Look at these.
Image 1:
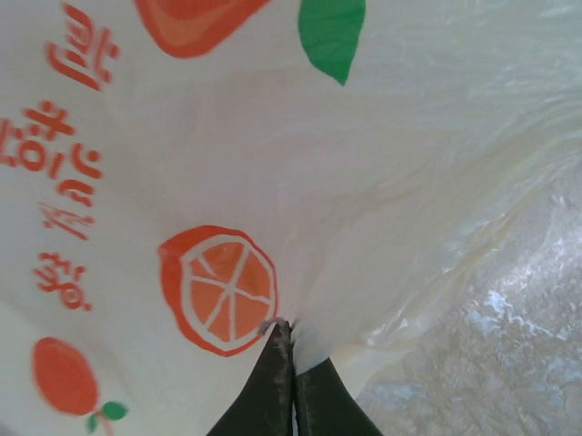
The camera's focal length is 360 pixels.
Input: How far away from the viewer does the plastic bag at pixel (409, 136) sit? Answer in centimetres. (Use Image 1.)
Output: 12.1 centimetres
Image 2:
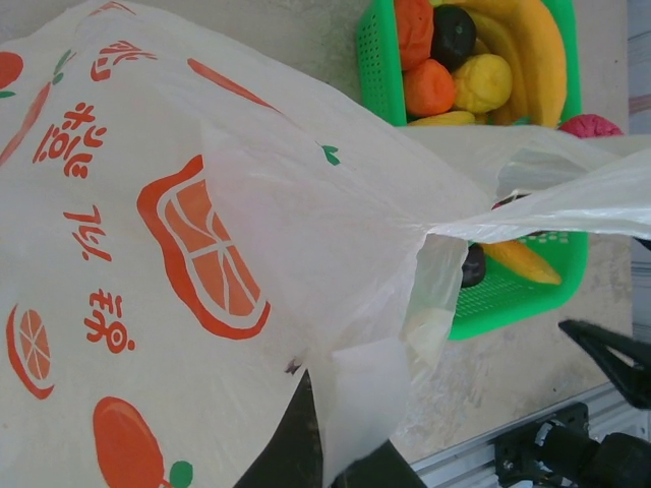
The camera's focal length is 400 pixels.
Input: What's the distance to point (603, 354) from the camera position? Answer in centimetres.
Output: 24.5 centimetres
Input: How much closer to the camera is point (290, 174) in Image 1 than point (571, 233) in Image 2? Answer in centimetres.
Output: 32.2 centimetres
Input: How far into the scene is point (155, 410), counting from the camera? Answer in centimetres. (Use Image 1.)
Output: 18.5 centimetres
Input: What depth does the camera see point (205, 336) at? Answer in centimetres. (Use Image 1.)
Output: 16.1 centimetres
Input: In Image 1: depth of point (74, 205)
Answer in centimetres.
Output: 16.6 centimetres
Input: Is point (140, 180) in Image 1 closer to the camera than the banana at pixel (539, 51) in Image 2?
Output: Yes
